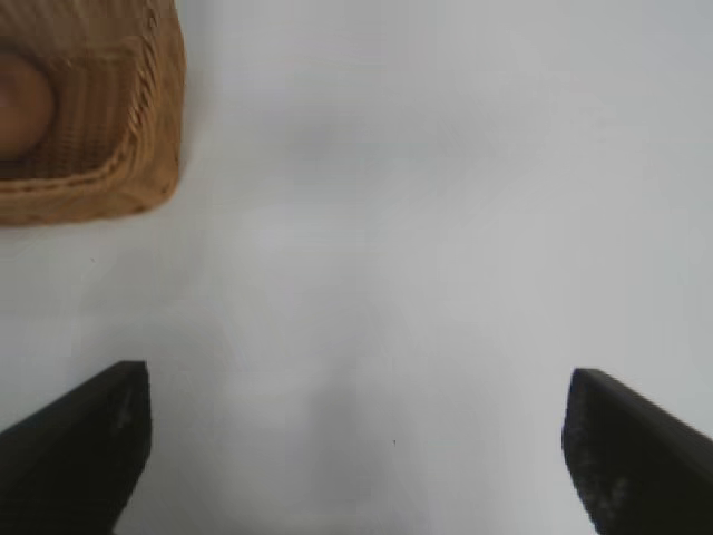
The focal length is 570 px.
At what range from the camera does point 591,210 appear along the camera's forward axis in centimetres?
35.2

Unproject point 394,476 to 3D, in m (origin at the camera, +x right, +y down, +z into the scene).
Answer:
(0.015, 0.120, 0.311)

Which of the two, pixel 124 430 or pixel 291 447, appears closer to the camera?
pixel 124 430

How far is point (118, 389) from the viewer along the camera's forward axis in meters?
0.10

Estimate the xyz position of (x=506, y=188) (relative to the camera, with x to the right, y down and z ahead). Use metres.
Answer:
(0.088, -0.043, 0.359)

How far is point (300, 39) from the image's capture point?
39.2 cm

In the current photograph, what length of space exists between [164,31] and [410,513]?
30.0 centimetres

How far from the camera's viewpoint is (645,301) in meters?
0.34

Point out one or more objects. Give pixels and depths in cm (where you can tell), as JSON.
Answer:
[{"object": "basket", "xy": [152, 168], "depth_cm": 31.6}, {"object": "orange", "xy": [19, 101]}]

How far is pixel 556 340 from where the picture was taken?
330mm

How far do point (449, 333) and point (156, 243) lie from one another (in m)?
0.19

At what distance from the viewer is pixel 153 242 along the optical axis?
359mm

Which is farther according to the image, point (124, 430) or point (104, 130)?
point (104, 130)

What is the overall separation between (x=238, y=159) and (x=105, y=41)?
0.14m

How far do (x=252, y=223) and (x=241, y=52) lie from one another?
4.94 inches

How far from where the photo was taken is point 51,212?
1.082 feet

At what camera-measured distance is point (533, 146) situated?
14.35 inches
